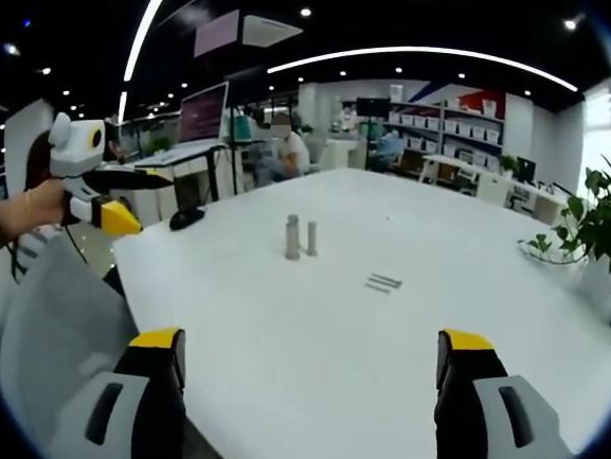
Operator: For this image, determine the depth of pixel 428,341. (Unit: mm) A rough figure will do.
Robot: roughly 224 mm
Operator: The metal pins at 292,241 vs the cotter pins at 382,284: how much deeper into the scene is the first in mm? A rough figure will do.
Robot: roughly 53 mm
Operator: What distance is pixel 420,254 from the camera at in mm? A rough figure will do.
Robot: roughly 408 mm
